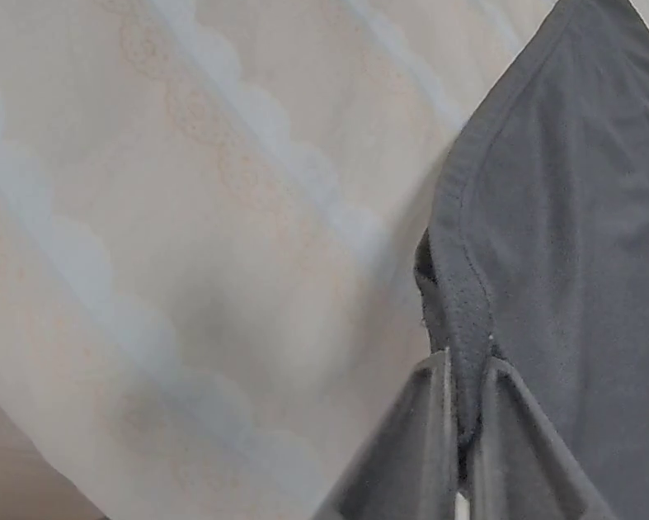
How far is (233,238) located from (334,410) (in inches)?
2.53

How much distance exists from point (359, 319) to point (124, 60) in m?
0.119

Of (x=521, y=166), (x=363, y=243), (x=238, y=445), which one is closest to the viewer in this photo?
(x=238, y=445)

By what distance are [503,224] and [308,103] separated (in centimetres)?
9.4

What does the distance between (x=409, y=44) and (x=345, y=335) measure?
0.434 ft

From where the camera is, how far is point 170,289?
0.136 meters

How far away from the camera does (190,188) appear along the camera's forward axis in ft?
0.463

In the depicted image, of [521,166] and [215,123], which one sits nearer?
[215,123]

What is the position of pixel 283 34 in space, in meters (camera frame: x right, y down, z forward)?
(-0.020, -0.088, 0.159)

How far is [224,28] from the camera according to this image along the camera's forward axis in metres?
0.151

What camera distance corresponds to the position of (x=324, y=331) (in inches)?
5.88

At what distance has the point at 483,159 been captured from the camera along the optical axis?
0.174m

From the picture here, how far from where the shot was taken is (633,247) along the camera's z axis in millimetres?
201

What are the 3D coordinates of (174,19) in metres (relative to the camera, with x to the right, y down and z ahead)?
(-0.060, -0.083, 0.144)

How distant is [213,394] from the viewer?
0.136 metres

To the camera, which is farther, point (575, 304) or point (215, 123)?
point (575, 304)

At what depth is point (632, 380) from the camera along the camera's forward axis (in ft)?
0.601

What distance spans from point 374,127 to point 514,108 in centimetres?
7.9

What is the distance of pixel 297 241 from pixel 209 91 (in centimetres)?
6.1

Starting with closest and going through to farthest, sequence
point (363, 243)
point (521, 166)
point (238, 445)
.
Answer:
point (238, 445) < point (363, 243) < point (521, 166)

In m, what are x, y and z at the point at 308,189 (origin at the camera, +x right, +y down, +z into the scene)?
(-0.006, -0.025, 0.155)

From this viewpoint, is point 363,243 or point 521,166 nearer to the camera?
point 363,243

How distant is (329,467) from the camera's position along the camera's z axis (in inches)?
5.61
